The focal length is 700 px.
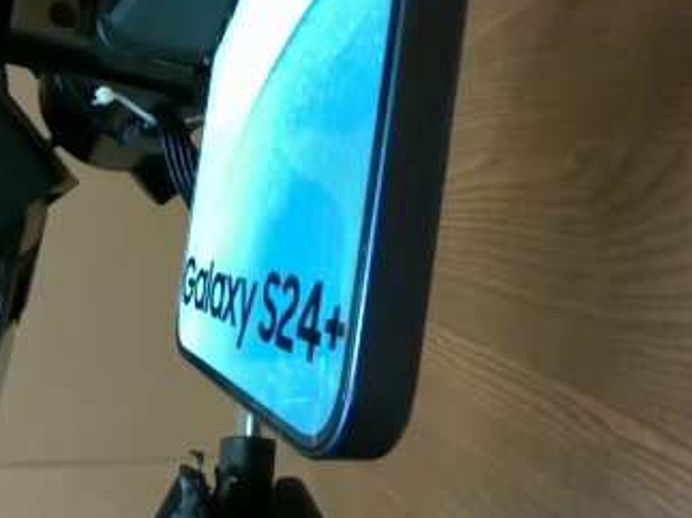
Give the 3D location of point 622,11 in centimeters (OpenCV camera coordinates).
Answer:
(12.6, -11.4, 33.6)

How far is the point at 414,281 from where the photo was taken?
6.4cm

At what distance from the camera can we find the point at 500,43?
1.430 feet

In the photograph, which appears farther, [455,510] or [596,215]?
[455,510]

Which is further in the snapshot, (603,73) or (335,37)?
(603,73)

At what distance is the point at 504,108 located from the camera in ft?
1.43

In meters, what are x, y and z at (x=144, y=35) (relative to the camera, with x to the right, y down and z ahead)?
(-0.035, -0.039, 0.118)

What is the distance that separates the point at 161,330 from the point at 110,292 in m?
0.07

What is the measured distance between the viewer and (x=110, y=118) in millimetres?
174

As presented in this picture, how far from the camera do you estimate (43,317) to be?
2.452 ft

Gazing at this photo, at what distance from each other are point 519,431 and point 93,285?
20.45 inches

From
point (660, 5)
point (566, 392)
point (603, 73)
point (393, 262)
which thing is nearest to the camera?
point (393, 262)

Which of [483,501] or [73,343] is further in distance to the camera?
[73,343]

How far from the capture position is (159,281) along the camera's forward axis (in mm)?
786

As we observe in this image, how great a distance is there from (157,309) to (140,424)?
13.9 centimetres

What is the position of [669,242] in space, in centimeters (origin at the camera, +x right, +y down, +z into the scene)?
(13.5, -0.7, 31.2)

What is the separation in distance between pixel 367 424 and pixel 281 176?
0.108 feet

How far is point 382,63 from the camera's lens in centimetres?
6.4

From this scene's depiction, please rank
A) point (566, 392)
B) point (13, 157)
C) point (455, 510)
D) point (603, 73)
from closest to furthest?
point (13, 157), point (603, 73), point (566, 392), point (455, 510)

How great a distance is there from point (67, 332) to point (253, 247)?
2.427ft

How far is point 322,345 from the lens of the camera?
68 millimetres

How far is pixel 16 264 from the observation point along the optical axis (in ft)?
0.68

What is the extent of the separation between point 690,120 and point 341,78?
10.64 inches
